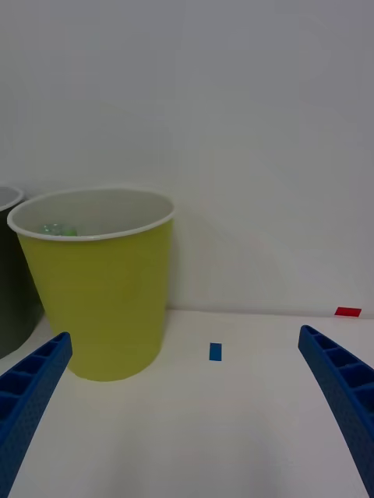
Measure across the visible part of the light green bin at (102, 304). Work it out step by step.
True size ≈ 27.8 cm
Edge pixels: (90, 190), (90, 379)
Size in pixels = 379 − 190 = 189 px
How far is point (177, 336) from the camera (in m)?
0.512
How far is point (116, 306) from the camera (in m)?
0.364
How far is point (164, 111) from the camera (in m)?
0.430
